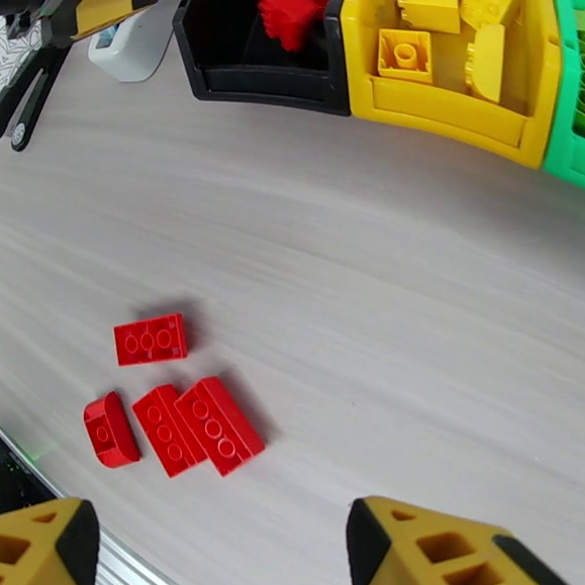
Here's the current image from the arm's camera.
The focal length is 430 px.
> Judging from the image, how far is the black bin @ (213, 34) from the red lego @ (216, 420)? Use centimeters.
I get 27.1 cm.
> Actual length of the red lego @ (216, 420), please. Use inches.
Somewhere around 2.4 in.
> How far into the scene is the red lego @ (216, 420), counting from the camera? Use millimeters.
281 mm, roughly.
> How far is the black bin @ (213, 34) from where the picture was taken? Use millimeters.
Roughly 256 mm.
